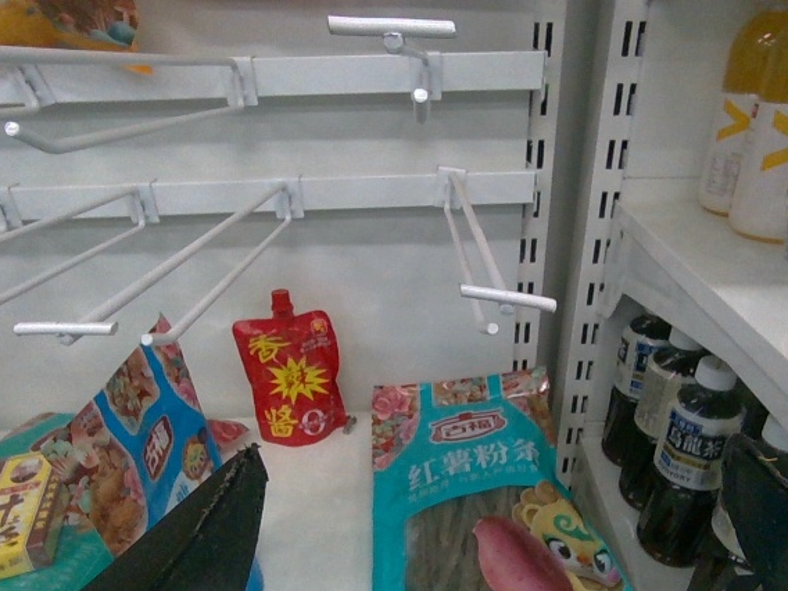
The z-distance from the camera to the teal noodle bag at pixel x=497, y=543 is 42.5 centimeters.
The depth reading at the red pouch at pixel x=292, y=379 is 57.2 centimeters.
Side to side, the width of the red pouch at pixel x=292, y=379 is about 9.3 centimeters.
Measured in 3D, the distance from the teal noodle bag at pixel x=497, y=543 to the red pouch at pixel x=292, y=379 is 27.1 centimeters.
